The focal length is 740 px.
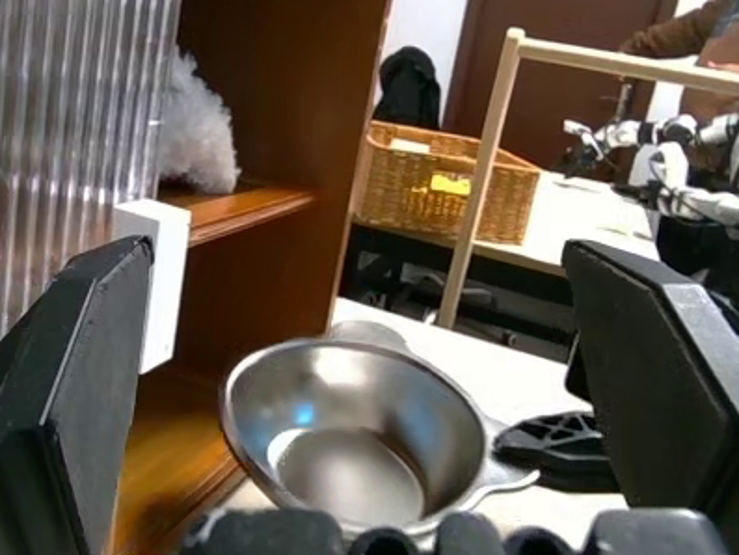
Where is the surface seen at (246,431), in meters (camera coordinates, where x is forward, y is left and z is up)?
(0.391, 0.065, -0.081)

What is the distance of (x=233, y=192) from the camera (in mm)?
473

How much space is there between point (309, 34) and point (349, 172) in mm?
99

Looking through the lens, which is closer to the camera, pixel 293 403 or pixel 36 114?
pixel 36 114

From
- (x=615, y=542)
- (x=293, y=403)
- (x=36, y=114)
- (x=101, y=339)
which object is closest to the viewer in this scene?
(x=615, y=542)

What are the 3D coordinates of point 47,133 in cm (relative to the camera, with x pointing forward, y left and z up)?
(21.7, 9.8, 4.4)

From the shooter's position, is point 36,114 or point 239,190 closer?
point 36,114

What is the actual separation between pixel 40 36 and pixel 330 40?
0.312 metres

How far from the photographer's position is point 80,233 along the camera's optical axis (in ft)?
0.796

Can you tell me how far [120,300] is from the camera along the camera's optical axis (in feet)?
0.314

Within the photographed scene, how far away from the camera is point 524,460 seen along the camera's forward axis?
38.3cm

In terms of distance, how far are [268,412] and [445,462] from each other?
10.0cm

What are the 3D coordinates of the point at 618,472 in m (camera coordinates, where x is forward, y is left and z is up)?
(0.099, -0.032, -0.025)

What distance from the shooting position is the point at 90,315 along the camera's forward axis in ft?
0.270

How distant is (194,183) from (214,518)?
0.405m

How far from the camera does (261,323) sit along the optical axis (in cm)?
54.6

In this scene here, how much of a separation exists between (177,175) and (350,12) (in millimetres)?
162

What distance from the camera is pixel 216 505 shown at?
16.54 inches

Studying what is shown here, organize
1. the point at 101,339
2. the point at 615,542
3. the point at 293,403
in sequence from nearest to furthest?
the point at 615,542
the point at 101,339
the point at 293,403

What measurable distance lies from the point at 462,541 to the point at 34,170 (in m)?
0.194

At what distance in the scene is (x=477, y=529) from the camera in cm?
6.6

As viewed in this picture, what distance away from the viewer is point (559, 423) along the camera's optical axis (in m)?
0.404

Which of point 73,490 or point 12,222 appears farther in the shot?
point 12,222
